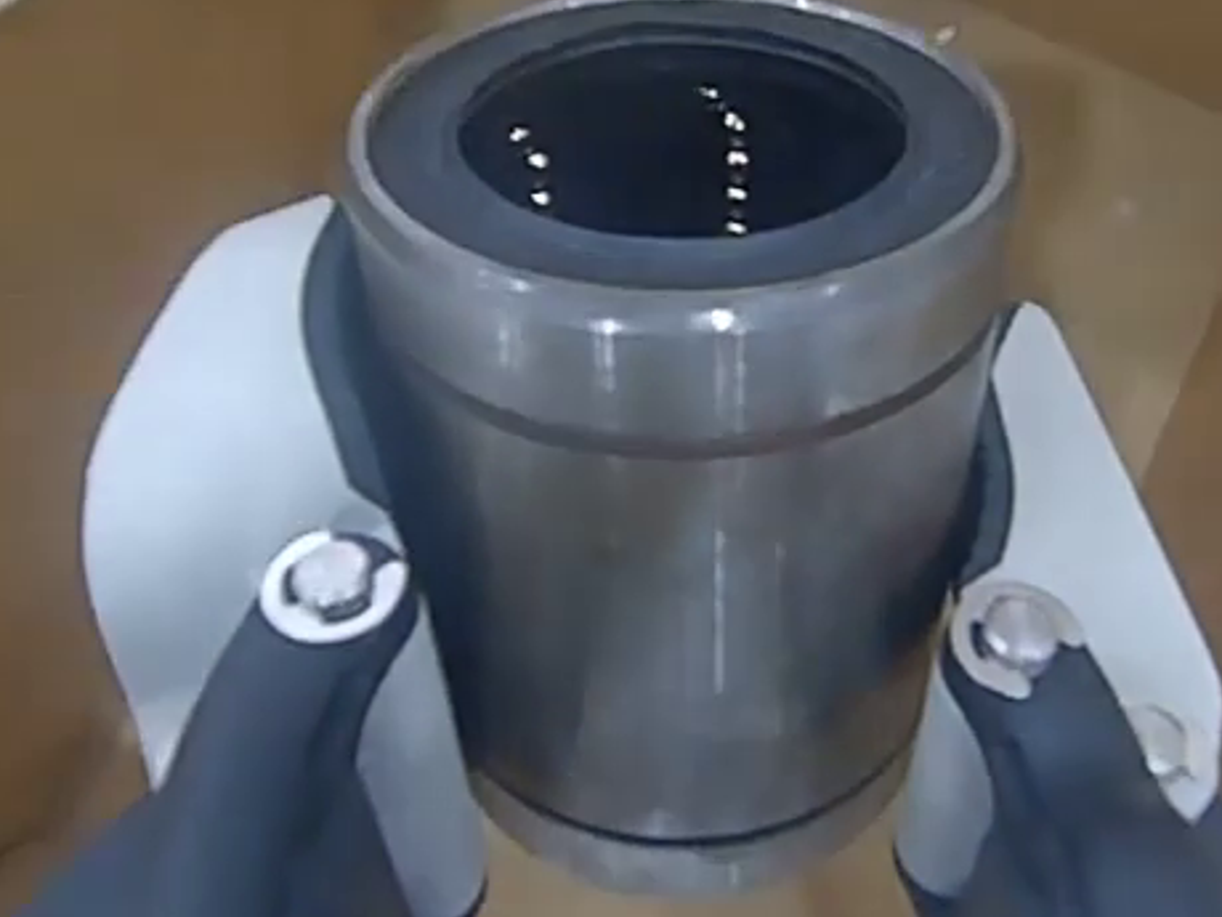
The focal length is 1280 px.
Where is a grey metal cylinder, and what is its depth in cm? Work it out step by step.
Location: (678, 511)
Edge pixels: (326, 391), (973, 477)
Span in the image = √((973 − 326)² + (477 − 391)²) = 653 px
Actual span ≈ 5.1 cm
Depth = focal length × actual span ÷ span in the image = 1280 × 5.1 ÷ 653 = 10.0 cm
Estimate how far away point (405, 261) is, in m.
0.09
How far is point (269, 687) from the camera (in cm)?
8.1
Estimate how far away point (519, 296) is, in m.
0.08
